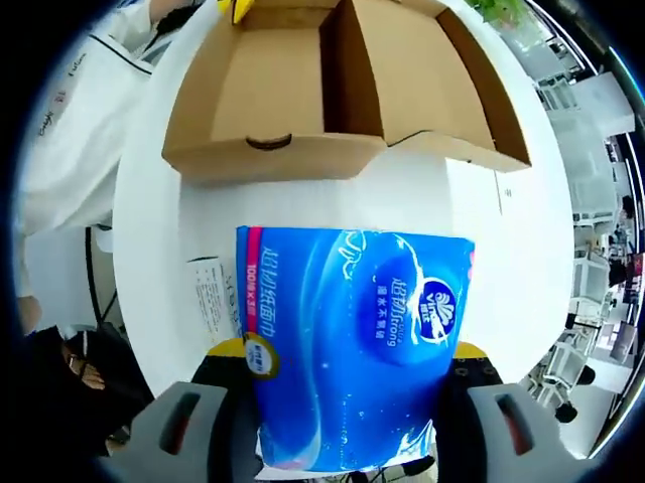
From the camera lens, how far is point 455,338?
6.4 centimetres

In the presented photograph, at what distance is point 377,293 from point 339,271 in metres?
0.013

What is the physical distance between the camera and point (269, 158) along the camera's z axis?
13.6cm

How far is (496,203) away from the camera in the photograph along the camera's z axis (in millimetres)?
275

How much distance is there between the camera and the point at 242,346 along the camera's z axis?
0.270 feet

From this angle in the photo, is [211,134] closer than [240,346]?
No

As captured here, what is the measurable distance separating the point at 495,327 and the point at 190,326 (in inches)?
17.72

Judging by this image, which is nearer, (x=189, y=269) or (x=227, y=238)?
(x=189, y=269)

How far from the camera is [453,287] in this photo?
2.54 inches

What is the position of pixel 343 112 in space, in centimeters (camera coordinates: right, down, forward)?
(0.4, -13.6, 18.7)

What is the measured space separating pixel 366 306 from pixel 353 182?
178mm

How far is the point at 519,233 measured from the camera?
0.294 metres

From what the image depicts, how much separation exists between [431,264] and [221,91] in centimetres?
28.3

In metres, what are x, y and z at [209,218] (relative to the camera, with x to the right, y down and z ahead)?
(-0.131, -0.027, 0.183)

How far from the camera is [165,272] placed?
6.71 inches

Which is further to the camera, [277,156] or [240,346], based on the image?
[277,156]

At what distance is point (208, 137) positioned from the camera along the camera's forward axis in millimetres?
175
